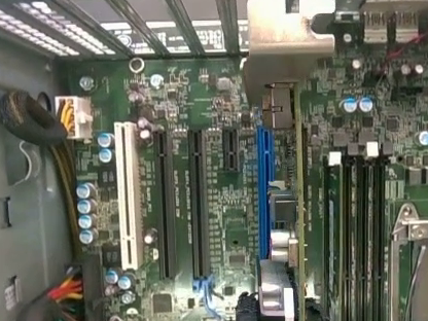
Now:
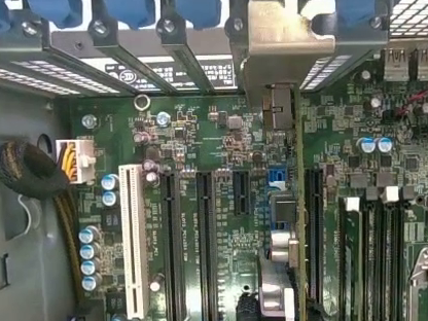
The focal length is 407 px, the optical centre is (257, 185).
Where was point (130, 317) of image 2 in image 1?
[124, 268]
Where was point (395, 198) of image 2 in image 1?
[375, 153]
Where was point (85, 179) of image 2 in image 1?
[83, 135]
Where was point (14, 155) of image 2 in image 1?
[17, 103]
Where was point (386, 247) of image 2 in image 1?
[368, 204]
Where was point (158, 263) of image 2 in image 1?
[152, 219]
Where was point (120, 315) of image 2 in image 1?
[116, 268]
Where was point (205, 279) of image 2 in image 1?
[196, 233]
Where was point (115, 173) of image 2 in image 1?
[111, 131]
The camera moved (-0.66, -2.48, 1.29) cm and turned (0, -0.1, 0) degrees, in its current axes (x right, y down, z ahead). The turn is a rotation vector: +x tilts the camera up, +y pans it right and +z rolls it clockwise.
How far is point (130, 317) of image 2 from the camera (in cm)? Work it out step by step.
In image 1: (124, 268)
Lens distortion: small
With the camera's turn undone = (124, 268) rotated by (0, 0.1, 0) degrees = (125, 268)
Parallax in y = 268 - 317 = -49 px
Pixels from centre = 268 - 185 = 83 px
Depth = (focal length * move down - pixels from centre * move ahead) / parallax = (407 * (-2.48) - 83 * 1.29) / (-49) = (-1009.36 - 107.07) / (-49) = -1116.43 / (-49) = 22.8 cm
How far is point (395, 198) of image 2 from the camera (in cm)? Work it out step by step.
In image 1: (375, 153)
Lens distortion: small
With the camera's turn undone = (375, 153) rotated by (0, 0.1, 0) degrees = (376, 153)
Parallax in y = 153 - 198 = -45 px
Pixels from centre = 153 - 185 = -32 px
Depth = (focal length * move down - pixels from centre * move ahead) / parallax = (407 * (-2.48) - (-32) * 1.29) / (-45) = (-1009.36 - (-41.28)) / (-45) = -968.08 / (-45) = 21.5 cm
